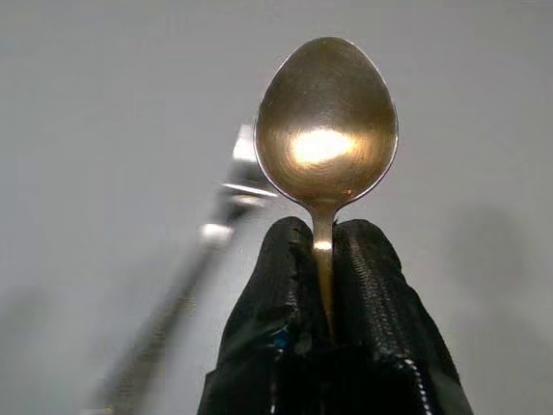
viewer distance to the spot at pixel [374, 97]: 12 centimeters.
3D distance between the spot at pixel [277, 238] and the spoon at [326, 130]: 4 centimeters.
